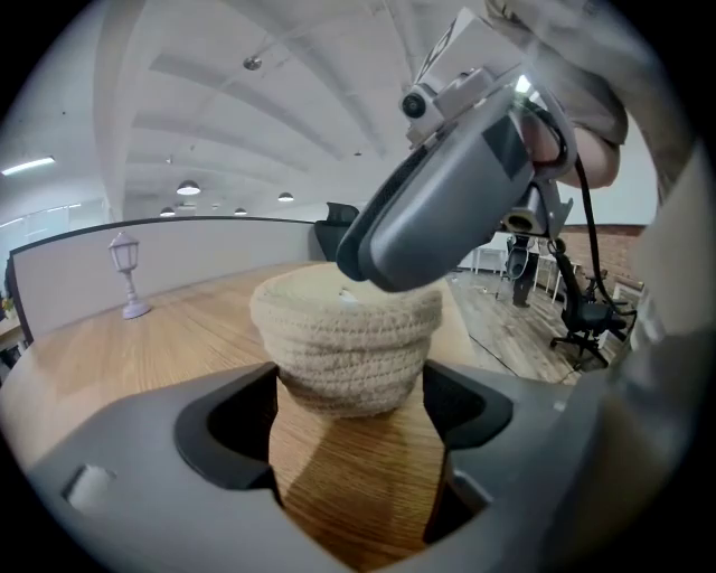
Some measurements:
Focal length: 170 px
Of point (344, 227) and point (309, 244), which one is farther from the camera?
Point (344, 227).

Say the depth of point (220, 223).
0.58 metres.

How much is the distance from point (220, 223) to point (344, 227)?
0.91 metres.

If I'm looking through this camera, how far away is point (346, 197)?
5.54 metres.

